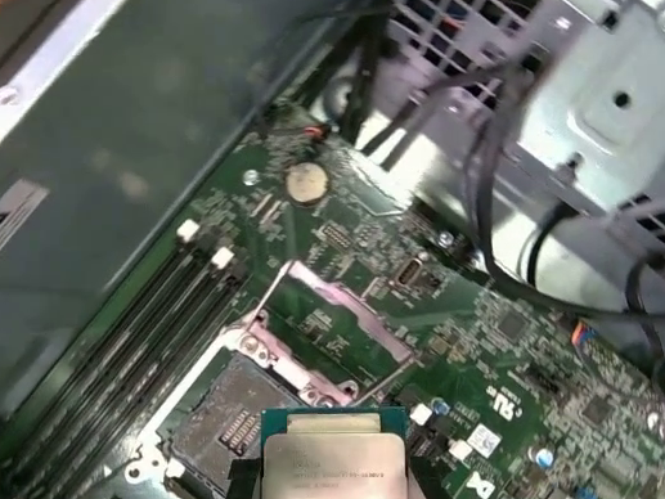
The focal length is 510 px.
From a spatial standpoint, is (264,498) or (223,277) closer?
(264,498)

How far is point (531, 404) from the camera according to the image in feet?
0.820

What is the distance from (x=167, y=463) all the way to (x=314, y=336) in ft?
0.299

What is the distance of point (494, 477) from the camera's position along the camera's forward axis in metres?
0.244

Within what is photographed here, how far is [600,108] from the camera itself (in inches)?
7.22

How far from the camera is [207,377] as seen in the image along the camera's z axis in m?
0.238

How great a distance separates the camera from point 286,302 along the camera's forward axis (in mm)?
247

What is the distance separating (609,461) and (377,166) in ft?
0.602

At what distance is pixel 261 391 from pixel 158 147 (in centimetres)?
12.0

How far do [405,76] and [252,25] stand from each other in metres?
0.118

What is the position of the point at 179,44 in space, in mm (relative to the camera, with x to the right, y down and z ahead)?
(-46, -62, 154)

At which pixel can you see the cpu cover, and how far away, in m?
(364, 317), 0.250 m

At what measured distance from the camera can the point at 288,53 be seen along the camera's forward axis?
242 millimetres

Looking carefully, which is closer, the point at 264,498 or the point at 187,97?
the point at 264,498

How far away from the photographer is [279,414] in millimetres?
153

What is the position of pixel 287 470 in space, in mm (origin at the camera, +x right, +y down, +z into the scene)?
(-13, 66, 149)

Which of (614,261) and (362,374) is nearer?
(362,374)

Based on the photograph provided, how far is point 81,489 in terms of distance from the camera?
228 mm
